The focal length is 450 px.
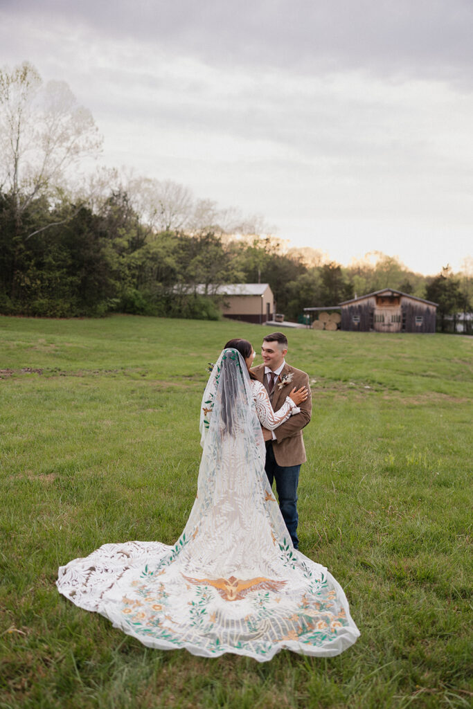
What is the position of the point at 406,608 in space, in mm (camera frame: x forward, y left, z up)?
(3648, -1379, -2060)

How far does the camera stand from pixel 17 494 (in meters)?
5.64

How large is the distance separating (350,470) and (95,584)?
4.51 meters

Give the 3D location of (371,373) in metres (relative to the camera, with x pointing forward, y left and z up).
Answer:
(19.25, -5.77, -0.81)

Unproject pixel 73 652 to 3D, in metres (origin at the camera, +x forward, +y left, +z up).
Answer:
(3.08, 1.11, -2.04)

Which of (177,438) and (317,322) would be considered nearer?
(177,438)

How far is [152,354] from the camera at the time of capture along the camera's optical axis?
2198 centimetres

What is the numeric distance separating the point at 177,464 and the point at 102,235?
38741 mm

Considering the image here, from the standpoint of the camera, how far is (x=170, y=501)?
566 centimetres

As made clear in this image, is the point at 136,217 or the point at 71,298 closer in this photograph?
the point at 71,298

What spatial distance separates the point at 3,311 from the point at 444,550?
35.4 m

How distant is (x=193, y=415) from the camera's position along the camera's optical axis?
11.0m

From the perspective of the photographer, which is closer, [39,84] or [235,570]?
[235,570]

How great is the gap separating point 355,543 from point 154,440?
4.63 m

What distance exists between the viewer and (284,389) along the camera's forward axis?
457 cm

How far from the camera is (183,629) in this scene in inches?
128

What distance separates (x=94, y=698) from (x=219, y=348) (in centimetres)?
2343

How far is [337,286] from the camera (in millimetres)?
66312

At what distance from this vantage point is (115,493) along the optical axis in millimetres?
5867

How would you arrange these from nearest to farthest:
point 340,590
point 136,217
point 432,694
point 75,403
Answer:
point 432,694 < point 340,590 < point 75,403 < point 136,217

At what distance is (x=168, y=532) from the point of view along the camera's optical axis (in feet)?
16.1

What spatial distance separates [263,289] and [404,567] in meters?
54.7

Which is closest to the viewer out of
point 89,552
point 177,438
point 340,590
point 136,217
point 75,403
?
point 340,590
